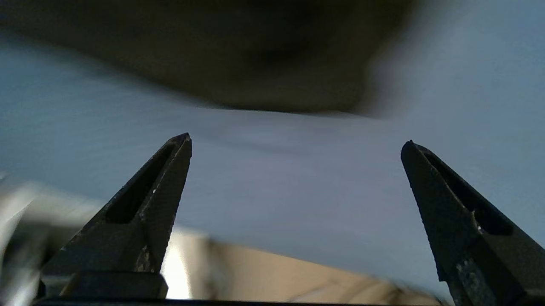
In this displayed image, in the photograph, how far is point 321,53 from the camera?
0.714ft

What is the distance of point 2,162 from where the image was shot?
9.91 inches

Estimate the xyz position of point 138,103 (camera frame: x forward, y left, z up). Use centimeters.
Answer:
(24.2, 12.0, 4.5)

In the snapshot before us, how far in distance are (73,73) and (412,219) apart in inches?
13.72

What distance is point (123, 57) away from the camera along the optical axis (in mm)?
206

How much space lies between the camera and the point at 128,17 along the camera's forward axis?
0.649ft

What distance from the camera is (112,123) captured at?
0.803 ft

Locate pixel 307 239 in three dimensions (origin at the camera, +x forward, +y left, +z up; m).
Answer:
(0.281, -0.034, -0.088)

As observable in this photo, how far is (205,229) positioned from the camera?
0.28 m

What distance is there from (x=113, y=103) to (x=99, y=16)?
0.240 feet

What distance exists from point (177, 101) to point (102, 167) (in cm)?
9.5

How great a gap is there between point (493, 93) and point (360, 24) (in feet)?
0.52

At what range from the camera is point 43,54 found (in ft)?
0.76

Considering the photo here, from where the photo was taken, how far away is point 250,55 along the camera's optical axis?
0.22m

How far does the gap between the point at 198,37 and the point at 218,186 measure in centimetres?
13.3

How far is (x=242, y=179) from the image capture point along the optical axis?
263 millimetres

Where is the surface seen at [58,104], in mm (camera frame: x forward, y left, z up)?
(239, 190, 44)
